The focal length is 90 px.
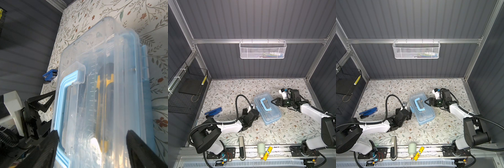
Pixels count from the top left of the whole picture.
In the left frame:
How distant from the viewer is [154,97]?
6.36 inches

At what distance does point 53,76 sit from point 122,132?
1.595ft

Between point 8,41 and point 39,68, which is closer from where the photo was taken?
point 8,41

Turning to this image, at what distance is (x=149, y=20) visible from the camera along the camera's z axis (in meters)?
0.192

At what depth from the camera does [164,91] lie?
15.2 cm

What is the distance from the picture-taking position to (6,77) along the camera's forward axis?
0.628 meters

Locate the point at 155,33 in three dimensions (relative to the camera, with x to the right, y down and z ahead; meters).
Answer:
(0.147, -0.097, 0.178)

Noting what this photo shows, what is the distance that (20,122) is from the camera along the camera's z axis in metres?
0.231

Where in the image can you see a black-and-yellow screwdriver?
(101, 93)

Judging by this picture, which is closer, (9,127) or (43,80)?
(9,127)

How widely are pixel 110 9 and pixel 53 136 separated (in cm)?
35.9

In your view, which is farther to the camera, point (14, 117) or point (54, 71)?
point (54, 71)

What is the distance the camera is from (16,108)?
20.7cm

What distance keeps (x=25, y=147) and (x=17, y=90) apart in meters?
0.540

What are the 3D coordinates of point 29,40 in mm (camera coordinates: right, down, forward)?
(-352, -266, 650)

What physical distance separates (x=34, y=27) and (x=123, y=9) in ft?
1.987

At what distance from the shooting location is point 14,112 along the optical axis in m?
0.211

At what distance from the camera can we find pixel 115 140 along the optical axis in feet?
0.359
